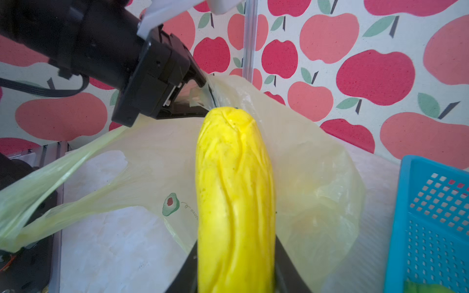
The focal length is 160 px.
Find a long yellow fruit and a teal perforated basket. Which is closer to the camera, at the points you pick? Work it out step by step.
Long yellow fruit: pixel (236, 190), depth: about 6.7 cm
Teal perforated basket: pixel (406, 203), depth: about 22.9 cm
Compare the depths: 6.7 < 22.9
Closer: long yellow fruit
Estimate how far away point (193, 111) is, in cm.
18.0
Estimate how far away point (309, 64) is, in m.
0.607
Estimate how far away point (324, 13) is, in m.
0.524
